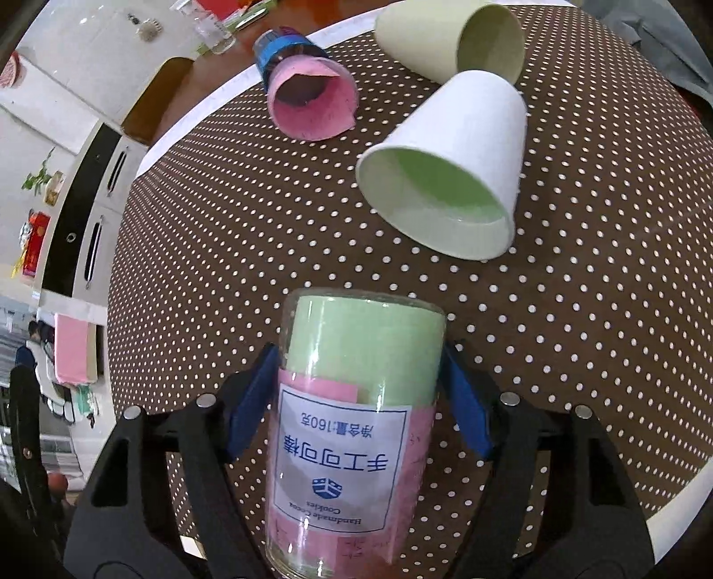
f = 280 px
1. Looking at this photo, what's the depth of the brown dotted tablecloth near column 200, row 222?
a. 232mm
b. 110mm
a.
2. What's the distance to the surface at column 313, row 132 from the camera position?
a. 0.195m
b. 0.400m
a.
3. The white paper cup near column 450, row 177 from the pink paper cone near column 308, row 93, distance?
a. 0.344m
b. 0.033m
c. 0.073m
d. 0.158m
d.
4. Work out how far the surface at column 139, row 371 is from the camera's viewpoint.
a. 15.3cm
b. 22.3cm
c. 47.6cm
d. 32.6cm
b.
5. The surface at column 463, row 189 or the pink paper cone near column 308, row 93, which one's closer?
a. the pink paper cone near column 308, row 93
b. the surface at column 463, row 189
b.
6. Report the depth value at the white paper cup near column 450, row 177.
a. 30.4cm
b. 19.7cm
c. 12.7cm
c.
